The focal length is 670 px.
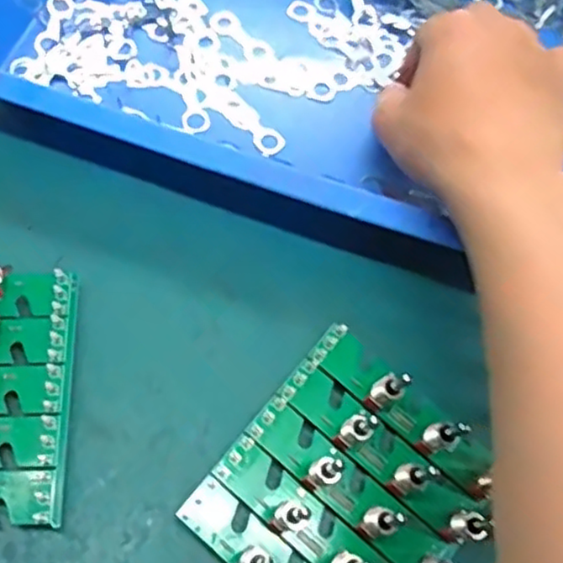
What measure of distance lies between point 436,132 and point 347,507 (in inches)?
7.15

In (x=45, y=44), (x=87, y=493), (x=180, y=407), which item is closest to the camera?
(x=87, y=493)

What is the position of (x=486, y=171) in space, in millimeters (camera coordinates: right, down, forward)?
(86, -47, 301)

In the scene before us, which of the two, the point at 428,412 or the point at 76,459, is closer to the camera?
the point at 76,459

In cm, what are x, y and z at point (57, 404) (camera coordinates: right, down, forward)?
(-10.8, 5.9, 30.8)

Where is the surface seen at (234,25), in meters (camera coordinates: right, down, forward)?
(-0.032, -0.168, 0.441)

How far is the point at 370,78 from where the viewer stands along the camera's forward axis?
43.5 cm

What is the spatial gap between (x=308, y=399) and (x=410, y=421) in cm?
5.2

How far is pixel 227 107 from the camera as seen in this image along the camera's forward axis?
0.411 m

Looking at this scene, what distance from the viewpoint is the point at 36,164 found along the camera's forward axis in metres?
0.388

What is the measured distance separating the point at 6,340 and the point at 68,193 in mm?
103

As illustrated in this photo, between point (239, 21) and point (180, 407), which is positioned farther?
point (239, 21)

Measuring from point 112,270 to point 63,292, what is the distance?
0.135ft

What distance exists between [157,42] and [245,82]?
2.57 inches

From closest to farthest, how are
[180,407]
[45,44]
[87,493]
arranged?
[87,493] → [180,407] → [45,44]

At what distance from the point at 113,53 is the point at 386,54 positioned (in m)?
0.176

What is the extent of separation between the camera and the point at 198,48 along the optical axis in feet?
1.406

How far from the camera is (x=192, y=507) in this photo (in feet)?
0.988

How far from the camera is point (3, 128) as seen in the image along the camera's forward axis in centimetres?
39.4

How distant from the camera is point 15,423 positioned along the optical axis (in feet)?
0.999

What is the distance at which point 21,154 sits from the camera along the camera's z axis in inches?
15.38

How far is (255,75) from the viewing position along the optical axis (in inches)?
16.80
